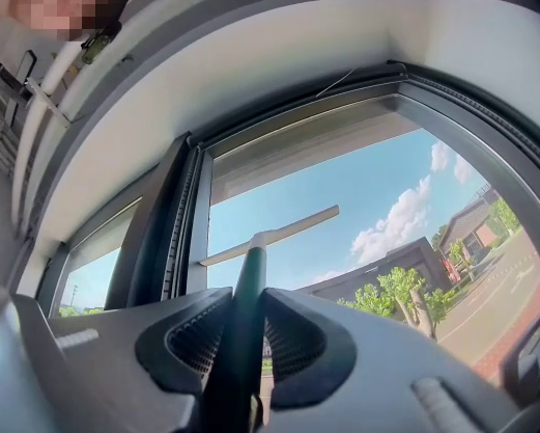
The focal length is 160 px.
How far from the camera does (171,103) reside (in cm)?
38.6

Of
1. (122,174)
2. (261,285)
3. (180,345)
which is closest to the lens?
(180,345)

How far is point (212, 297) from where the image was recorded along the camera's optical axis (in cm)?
8.0

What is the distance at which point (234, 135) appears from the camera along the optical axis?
417 mm

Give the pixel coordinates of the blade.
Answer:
(270, 235)

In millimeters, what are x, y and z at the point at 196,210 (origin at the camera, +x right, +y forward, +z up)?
(-144, 288, 12)

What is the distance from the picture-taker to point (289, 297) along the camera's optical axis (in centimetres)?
8.4

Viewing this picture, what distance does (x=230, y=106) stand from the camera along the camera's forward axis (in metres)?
0.45

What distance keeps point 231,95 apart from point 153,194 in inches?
15.76

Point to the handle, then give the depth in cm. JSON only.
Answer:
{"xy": [236, 336], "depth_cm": 7.6}

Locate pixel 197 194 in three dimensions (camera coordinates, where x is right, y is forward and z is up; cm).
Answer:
(-15.3, 31.1, 4.7)

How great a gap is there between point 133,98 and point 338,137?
2.234ft

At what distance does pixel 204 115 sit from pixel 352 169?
49.4 cm

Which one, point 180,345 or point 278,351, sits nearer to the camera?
point 180,345

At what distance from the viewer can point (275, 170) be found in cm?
46.1

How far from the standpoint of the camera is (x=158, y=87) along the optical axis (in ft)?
1.09

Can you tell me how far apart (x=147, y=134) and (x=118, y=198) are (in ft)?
1.31

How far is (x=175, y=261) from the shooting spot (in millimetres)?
205

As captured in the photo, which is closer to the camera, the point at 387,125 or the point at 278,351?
the point at 278,351
